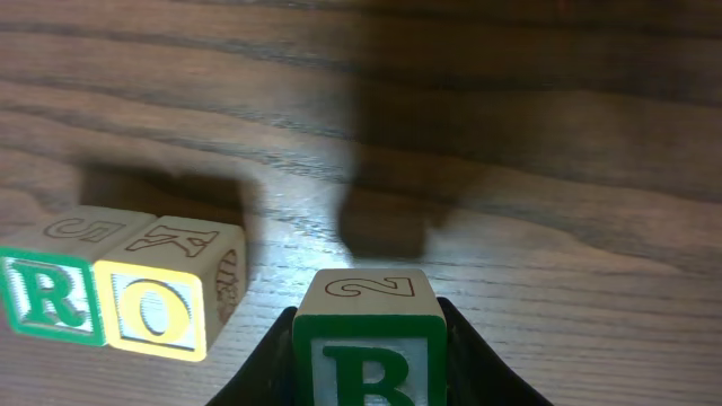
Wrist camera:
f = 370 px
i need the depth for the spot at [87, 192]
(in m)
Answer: 0.123 m
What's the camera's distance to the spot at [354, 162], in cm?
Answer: 10.9 cm
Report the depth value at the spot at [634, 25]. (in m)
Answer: 0.090 m
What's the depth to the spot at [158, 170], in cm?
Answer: 11.7 cm
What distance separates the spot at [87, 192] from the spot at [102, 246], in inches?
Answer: 1.3 in
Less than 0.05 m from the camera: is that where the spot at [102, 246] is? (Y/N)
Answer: N
